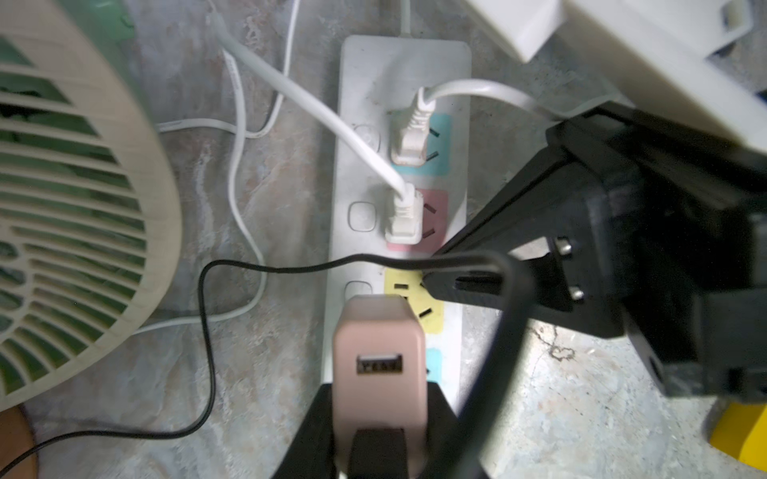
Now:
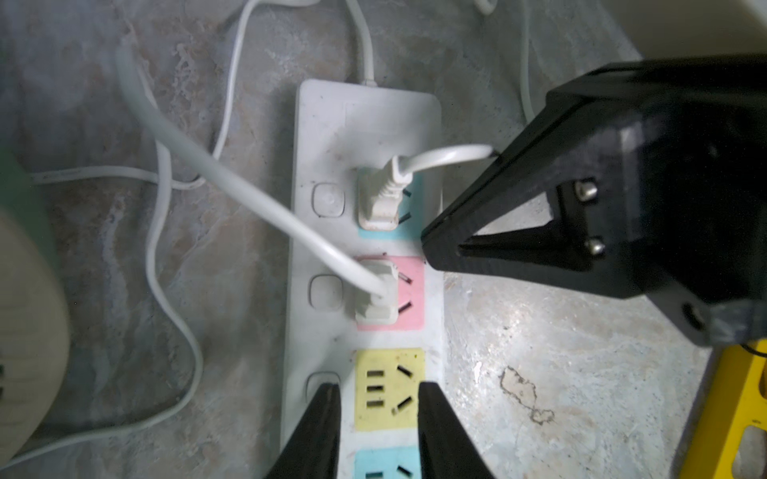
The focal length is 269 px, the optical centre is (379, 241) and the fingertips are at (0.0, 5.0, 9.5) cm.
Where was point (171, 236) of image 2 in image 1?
[243, 175]
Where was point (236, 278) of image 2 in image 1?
[291, 211]
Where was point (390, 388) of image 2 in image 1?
[414, 299]
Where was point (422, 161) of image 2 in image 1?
[446, 88]
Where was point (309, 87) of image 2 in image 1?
[352, 41]
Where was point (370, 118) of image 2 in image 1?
[405, 67]
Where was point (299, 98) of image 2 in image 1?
[343, 52]
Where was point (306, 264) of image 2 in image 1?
[346, 192]
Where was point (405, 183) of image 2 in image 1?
[429, 111]
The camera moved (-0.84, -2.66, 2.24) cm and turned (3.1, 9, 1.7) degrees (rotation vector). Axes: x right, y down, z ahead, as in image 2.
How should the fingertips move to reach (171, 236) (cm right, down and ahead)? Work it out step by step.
Match in image 1: (243, 175)
Lens distortion: small, but non-square pixels can throw off triangulation
Depth by eye ≈ 14.5 cm
Right of the camera = (x − centre x) × depth ÷ focal length = (171 − 379) × 14.5 ÷ 269 = -11.2 cm
Down from the camera = (y − centre y) × depth ÷ focal length = (236 − 241) × 14.5 ÷ 269 = -0.3 cm
From the fingertips = (right, down, depth) − fingertips = (-11.2, -0.3, 14.5) − (0.0, 5.0, 9.5) = (-11.2, -5.3, 5.0) cm
Between the fingers? no
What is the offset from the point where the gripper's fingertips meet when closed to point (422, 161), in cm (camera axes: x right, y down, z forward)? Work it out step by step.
Match in image 1: (446, 88)
Lens distortion: small, but non-square pixels can throw off triangulation
Depth by eye ≈ 10.4 cm
Right of the camera ≈ 1.7 cm
Down from the camera ≈ -2.9 cm
From the fingertips = (right, down, depth) − fingertips = (1.7, -2.9, 10.4) − (0.0, 5.0, 9.5) = (1.7, -7.9, 0.9) cm
Between the fingers? no
